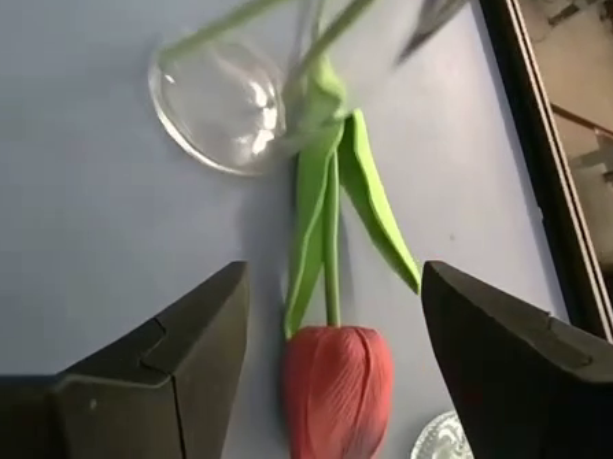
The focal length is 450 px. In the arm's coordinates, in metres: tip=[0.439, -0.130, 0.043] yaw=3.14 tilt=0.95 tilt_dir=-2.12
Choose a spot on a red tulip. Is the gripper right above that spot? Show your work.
Red tulip: pixel (338, 371)
Spot straight below the gripper: (251, 312)
Gap right in the image ≈ 0.015 m
Gap up in the image ≈ -0.019 m
Image right, in the arm's axes = (cos(yaw), sin(yaw)) = (cos(3.14), sin(3.14)) = (-1.000, 0.002)
Image up, in the arm's axes = (-sin(yaw), cos(yaw)) = (-0.002, -1.000)
Move = gap right × image right + gap up × image up = 0.015 × (-1.000, 0.002) + (-0.019) × (-0.002, -1.000) = (-0.015, 0.019) m
Target = tip + move = (0.439, -0.130) + (-0.015, 0.019) = (0.424, -0.111) m
Distance to move = √((-0.015)² + 0.019²) = 0.024 m
Lined up (within 0.02 m)? 0.024 ≥ 0.02, so no
